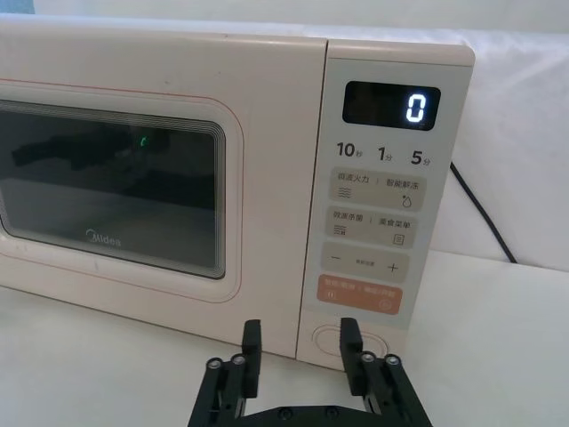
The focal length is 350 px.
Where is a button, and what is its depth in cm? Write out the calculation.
Pixel: (366, 187)
Edge pixels: (331, 181), (424, 195)
Size in pixels = sqrt((424 - 331)^2 + (195 - 181)^2) = 94 px
True size ≈ 5.9 cm
Depth = focal length * true size / size in pixels = 350 * 5.9 / 94 = 22.0 cm
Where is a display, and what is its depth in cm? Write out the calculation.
Pixel: (374, 104)
Edge pixels: (344, 101), (437, 109)
Size in pixels = sqrt((437 - 344)^2 + (109 - 101)^2) = 93 px
True size ≈ 5.3 cm
Depth = focal length * true size / size in pixels = 350 * 5.3 / 93 = 19.9 cm
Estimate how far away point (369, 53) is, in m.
0.20
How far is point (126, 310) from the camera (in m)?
0.33
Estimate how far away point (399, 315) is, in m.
0.25
